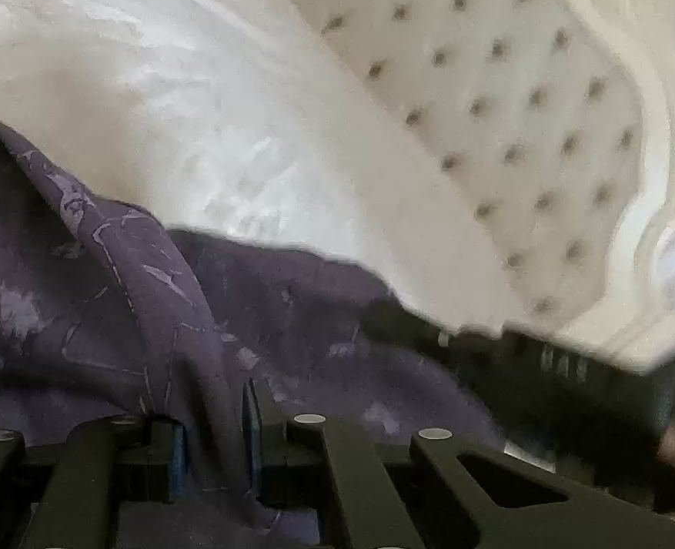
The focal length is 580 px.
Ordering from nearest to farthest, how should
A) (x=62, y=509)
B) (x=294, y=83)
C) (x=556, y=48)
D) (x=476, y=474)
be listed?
(x=62, y=509) → (x=476, y=474) → (x=294, y=83) → (x=556, y=48)

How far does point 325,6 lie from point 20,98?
1.19 metres

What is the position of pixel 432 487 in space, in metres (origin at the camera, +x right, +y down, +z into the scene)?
(0.017, 0.035, 0.089)

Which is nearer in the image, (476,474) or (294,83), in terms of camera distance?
(476,474)

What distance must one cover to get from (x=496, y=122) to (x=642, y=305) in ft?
2.18

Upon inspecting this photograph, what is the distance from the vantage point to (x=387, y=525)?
74 mm

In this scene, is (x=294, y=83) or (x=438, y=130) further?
(x=438, y=130)

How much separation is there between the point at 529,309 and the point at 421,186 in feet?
1.78

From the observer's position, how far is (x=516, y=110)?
1.37 m

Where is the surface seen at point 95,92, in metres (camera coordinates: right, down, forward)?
(-0.186, -0.145, 0.403)

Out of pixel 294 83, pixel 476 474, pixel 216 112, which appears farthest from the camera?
pixel 294 83

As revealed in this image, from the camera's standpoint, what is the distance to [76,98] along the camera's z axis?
1.224ft

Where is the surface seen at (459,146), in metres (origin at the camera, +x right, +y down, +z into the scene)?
(0.320, -0.320, 1.413)

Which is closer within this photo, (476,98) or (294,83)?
(294,83)

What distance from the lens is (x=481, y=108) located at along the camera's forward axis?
138.0cm

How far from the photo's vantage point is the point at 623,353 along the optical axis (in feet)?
4.96

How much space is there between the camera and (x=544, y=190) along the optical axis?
1417mm

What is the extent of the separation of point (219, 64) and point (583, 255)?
1.12 metres

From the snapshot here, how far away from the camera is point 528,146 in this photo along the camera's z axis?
139.2 cm

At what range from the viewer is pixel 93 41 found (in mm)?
447

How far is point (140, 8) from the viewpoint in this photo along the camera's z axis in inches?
23.16

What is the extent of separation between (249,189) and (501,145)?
3.324 ft

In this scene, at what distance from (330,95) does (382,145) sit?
0.502ft
